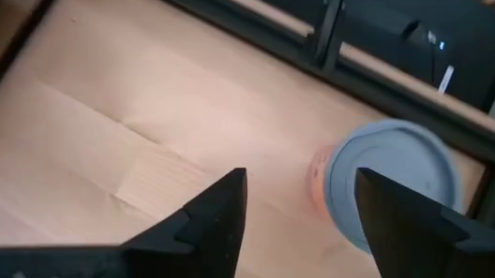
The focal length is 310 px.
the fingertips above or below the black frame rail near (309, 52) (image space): Below.
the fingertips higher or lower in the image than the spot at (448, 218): Higher.
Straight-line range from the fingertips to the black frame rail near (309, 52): 5 inches.
